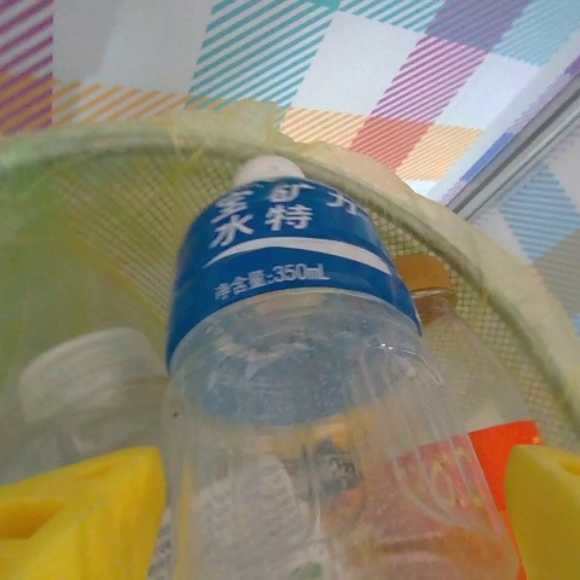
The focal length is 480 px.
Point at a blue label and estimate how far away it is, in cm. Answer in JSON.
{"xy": [288, 232], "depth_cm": 11.8}
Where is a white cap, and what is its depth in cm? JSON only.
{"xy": [267, 168], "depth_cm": 15.9}
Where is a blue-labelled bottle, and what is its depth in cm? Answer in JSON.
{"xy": [320, 462], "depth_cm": 8.5}
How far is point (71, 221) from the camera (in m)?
0.158
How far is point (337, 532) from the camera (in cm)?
8.0
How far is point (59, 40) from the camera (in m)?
0.279
